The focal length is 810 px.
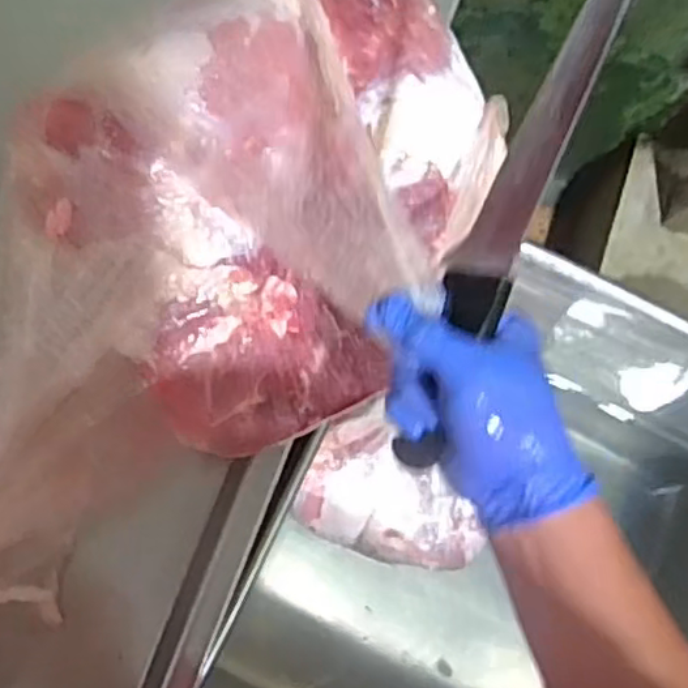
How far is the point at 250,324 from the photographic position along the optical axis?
1.966 ft

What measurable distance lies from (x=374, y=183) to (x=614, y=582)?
261 millimetres

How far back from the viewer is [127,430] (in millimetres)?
630

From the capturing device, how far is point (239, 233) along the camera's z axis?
576 millimetres

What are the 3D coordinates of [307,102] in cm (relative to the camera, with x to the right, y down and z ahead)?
(-3.1, -16.0, 56.4)

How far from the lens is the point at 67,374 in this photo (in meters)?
0.558

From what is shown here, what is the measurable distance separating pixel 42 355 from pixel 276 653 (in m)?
0.814

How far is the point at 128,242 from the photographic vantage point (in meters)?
0.545

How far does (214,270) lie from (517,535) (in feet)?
0.866

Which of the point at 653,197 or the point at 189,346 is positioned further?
the point at 653,197

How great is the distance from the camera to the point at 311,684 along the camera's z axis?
1.194 m

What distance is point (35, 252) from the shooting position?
0.536 m

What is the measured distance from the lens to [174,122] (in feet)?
1.746

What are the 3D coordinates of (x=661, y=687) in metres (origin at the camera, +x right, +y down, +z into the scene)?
(0.153, 0.173, 0.428)

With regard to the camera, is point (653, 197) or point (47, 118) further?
point (653, 197)

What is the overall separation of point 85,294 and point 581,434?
102.6 cm

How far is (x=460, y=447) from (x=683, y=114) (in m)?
1.199

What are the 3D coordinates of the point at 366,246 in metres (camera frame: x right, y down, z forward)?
(0.008, -0.056, 0.494)

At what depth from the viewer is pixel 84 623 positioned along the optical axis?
656 mm

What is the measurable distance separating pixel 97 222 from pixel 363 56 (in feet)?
0.694
